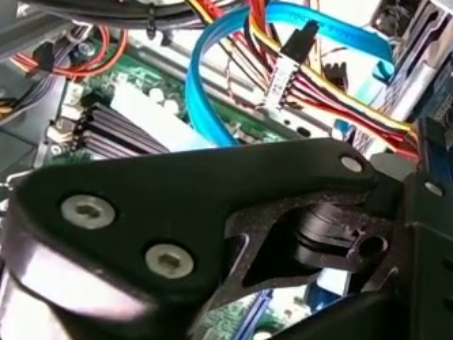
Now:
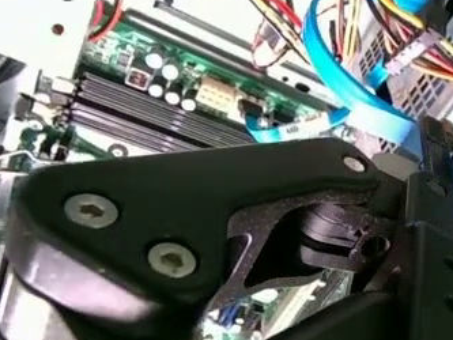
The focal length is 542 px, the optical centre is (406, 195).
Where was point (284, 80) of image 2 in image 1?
[286, 124]
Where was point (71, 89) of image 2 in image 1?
[78, 116]
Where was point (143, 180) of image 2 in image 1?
on the gripper
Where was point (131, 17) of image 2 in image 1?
[142, 53]
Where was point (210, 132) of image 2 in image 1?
hidden
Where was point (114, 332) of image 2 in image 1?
on the gripper
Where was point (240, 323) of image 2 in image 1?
out of view
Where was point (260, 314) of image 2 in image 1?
out of view
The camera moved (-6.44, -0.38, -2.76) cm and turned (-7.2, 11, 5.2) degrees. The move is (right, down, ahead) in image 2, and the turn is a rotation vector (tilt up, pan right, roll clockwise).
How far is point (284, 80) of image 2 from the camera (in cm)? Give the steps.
Same point in image 1: (286, 124)
Lens distortion: small
Without the rotation = (286, 124) rotated by (7.2, -11, -5.2) degrees = (156, 63)
Parallax in x = 156 − 284 = -128 px
Pixels from centre = 156 − 406 = -250 px
Depth = (focal length × move right − pixels from centre × move ahead) ÷ parallax = (542 × (-6.44) − (-250) × (-2.76)) ÷ (-128) = (-3490.48 − 690) ÷ (-128) = -4180.48 ÷ (-128) = 32.7 cm
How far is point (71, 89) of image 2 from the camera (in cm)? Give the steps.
Same point in image 1: (78, 116)
Lens distortion: too large to triangulate
Estimated depth ≈ 27.5 cm
